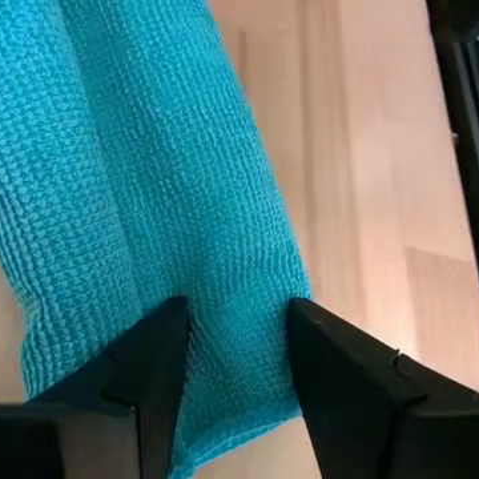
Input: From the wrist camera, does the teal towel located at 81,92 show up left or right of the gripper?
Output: left
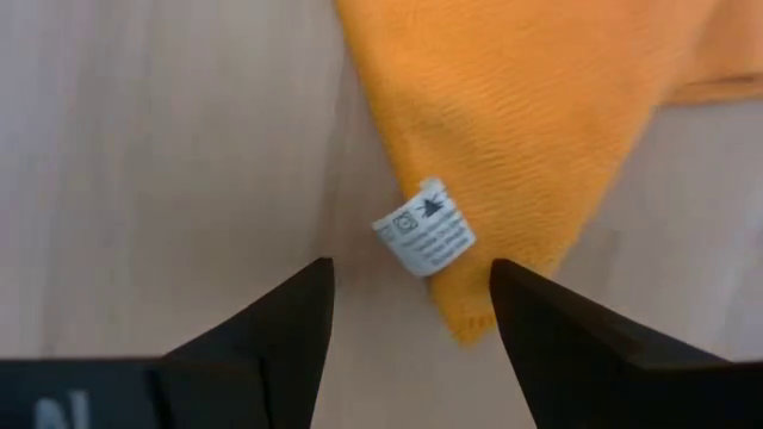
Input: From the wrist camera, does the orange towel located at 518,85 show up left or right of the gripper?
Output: right
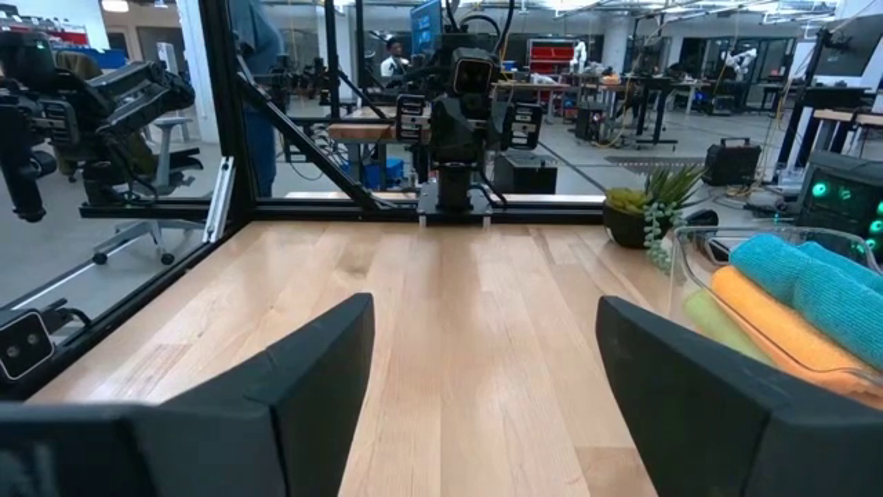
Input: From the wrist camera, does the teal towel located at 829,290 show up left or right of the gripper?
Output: right
